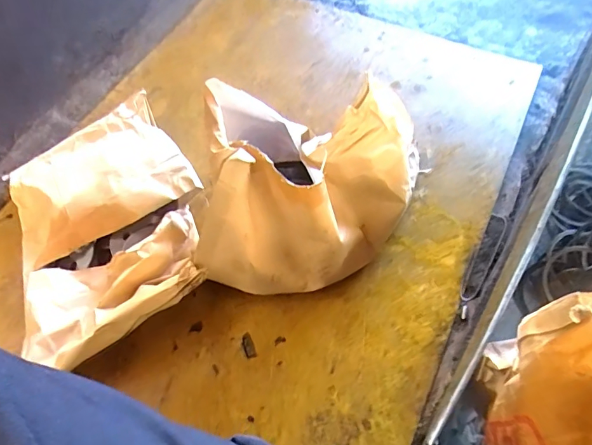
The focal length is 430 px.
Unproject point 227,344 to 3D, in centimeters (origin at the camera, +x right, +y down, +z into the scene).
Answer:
(-13.0, 23.1, 81.4)

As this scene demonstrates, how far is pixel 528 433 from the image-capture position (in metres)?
0.470

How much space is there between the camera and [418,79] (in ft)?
3.643

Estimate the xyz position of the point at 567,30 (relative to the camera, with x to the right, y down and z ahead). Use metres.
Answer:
(0.767, -0.543, 1.210)

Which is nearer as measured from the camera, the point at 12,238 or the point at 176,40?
the point at 12,238

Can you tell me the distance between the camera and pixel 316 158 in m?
0.732

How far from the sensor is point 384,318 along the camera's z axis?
82.9 centimetres

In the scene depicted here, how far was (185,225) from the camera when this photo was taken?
868mm

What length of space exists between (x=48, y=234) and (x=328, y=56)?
80.5 centimetres

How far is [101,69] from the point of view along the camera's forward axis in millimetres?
1177

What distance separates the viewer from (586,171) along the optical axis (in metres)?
0.815

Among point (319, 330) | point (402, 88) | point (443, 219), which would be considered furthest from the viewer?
point (402, 88)

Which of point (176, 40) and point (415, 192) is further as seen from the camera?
point (176, 40)

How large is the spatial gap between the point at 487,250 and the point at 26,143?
3.707 feet

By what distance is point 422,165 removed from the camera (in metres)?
0.982

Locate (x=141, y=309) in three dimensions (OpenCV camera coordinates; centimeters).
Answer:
(-26.8, 15.0, 74.3)

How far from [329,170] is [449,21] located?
80.7cm

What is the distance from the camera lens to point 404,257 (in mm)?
887

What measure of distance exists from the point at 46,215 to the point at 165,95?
1.373 ft

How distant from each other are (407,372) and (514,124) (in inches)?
25.78

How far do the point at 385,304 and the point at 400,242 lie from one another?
5.47 inches

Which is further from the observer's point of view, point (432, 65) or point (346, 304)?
point (432, 65)

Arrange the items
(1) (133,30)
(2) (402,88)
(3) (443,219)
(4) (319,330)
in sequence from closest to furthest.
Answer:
(4) (319,330)
(3) (443,219)
(2) (402,88)
(1) (133,30)
